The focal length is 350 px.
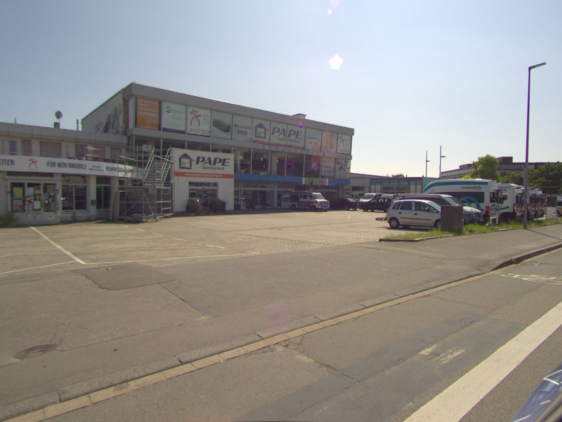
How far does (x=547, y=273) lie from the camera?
8333 mm

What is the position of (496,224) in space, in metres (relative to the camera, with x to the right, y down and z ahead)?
(12.57, 0.73, 20.56)

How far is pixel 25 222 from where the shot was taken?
19046mm

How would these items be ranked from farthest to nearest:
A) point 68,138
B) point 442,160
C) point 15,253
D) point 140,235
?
1. point 442,160
2. point 68,138
3. point 140,235
4. point 15,253

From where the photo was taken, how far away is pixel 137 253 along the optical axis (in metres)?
10.8

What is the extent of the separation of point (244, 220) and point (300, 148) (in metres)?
18.9

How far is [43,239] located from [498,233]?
65.5 feet

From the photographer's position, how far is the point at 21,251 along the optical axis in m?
11.4

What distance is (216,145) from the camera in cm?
3751

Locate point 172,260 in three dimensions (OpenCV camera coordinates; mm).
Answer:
(-2951, 1283, 9417)

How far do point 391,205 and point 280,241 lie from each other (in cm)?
922

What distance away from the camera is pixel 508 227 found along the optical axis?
19.3 m

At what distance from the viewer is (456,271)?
817 cm

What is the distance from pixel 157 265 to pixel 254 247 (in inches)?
170

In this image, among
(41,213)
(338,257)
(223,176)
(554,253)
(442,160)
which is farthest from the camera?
(442,160)

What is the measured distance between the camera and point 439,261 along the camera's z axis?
9.16 meters

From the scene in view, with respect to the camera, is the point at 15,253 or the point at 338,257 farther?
the point at 15,253

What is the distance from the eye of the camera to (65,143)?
28143 mm

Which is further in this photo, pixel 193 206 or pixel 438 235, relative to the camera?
pixel 193 206

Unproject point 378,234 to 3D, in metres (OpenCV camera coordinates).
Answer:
(4.55, 1.04, 16.48)

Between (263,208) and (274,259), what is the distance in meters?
32.8

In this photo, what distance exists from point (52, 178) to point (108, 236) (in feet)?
28.7

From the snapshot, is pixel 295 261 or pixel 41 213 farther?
pixel 41 213
